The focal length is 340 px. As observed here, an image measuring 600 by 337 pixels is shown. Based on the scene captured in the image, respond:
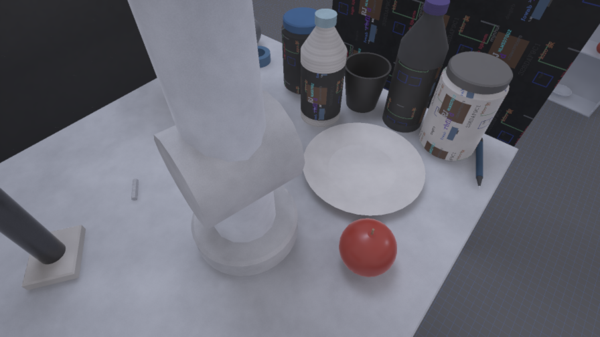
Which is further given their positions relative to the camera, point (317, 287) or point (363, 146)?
point (363, 146)

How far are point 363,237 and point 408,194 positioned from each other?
13.0 cm

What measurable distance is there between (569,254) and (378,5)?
1.263 meters

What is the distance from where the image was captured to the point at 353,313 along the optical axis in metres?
0.381

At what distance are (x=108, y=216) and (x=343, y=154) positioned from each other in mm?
346

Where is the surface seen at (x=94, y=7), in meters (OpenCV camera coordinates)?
(-0.436, -0.341, 0.721)

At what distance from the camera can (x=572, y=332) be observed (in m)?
1.187

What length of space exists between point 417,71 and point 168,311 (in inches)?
17.44

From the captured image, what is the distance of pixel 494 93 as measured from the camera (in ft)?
1.403

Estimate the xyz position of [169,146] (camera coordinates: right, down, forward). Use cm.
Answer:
(-10.9, -1.9, 28.4)

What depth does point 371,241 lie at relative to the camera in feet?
1.218

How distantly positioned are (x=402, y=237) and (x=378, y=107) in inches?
10.25

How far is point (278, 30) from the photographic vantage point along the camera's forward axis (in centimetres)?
253.4

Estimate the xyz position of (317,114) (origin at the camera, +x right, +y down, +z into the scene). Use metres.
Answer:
(0.029, -0.089, 0.554)

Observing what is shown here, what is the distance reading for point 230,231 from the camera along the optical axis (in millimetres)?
379

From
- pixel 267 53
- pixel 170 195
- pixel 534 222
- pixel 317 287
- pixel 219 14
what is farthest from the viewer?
pixel 534 222

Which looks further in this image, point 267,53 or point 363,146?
point 267,53

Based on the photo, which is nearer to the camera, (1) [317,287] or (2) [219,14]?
(2) [219,14]

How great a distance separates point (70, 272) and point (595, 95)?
2575 mm

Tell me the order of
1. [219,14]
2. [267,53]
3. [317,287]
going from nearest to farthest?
[219,14] < [317,287] < [267,53]

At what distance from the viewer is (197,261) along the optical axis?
0.421m

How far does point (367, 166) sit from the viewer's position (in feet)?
1.688

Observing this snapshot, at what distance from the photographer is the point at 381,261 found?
36.8cm
